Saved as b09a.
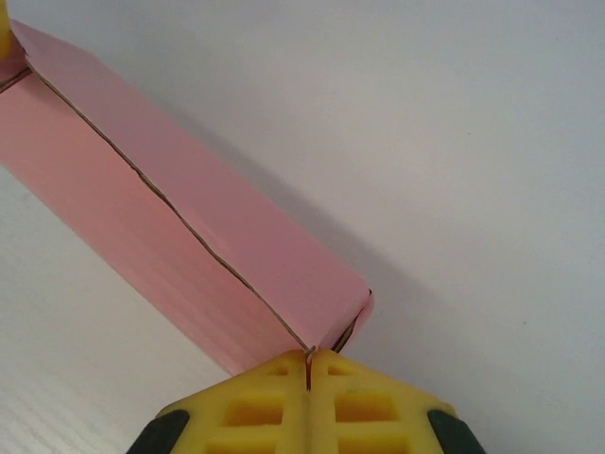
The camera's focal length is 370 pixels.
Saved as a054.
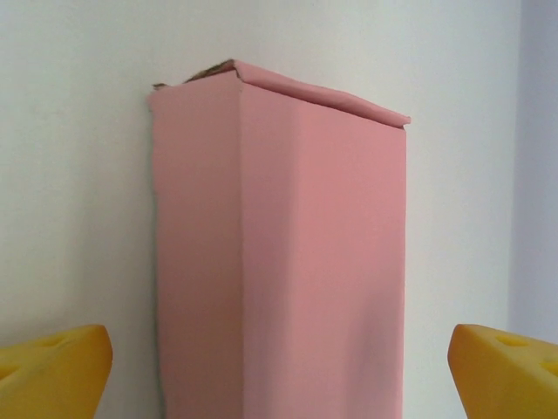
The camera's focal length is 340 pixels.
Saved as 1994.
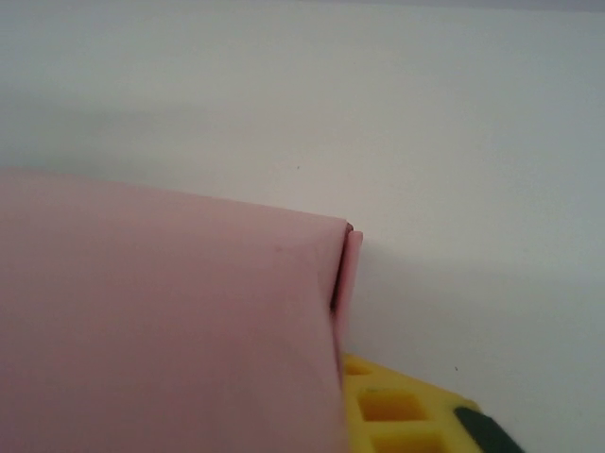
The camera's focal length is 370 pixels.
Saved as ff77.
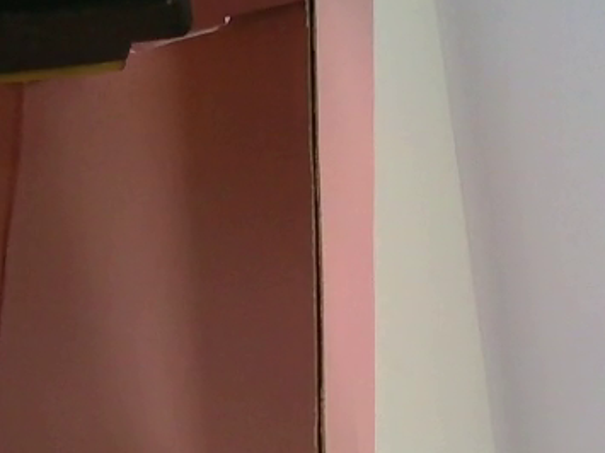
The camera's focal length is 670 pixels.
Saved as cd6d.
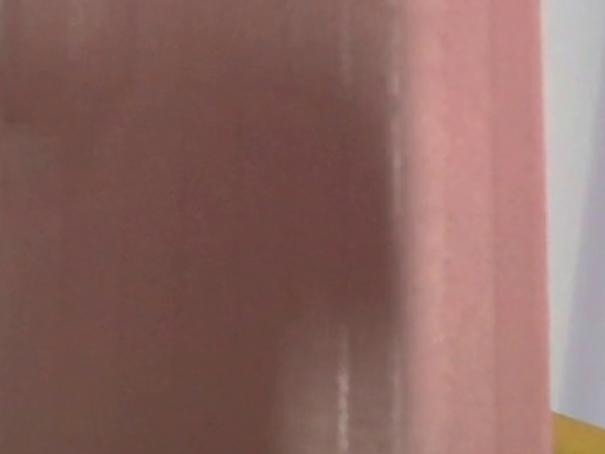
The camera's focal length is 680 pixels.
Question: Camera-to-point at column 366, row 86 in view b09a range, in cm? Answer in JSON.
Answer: {"answer_cm": 29.0}

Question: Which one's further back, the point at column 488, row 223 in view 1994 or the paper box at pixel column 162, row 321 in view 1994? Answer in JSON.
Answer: {"answer": "point at column 488, row 223 in view 1994"}

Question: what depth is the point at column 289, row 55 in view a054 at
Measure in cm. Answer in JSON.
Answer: {"answer_cm": 15.9}

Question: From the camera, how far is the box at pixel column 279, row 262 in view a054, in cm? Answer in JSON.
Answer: {"answer_cm": 9.4}

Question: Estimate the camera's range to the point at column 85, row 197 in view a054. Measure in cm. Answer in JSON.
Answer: {"answer_cm": 10.1}

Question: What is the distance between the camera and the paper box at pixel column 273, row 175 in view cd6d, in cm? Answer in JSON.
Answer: {"answer_cm": 4.7}

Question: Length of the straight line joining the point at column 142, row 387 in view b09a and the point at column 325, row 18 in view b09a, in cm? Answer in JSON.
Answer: {"answer_cm": 31.8}

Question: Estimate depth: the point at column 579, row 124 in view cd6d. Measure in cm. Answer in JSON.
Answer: {"answer_cm": 49.0}

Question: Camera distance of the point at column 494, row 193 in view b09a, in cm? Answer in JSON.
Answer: {"answer_cm": 25.1}

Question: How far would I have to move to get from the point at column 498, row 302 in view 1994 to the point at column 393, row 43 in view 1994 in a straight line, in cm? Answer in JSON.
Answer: {"answer_cm": 29.2}

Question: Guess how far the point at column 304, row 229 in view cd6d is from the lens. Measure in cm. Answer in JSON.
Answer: {"answer_cm": 4.7}

